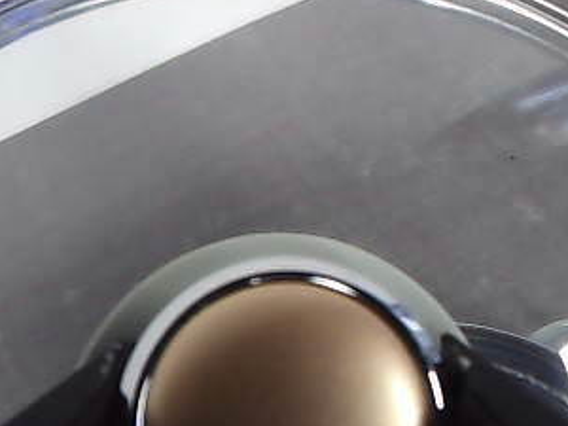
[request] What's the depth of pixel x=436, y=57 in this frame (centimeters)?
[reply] About 78.3 centimeters from the camera.
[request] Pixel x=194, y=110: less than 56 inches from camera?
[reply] Yes.
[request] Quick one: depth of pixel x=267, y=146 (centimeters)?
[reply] Roughly 75.1 centimeters from the viewpoint.
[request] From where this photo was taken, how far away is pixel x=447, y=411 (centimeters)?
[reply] Maybe 11.6 centimeters.
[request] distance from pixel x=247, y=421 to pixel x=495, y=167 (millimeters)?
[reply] approx 628 millimeters
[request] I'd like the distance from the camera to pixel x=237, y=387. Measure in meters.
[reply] Its depth is about 0.107 meters.
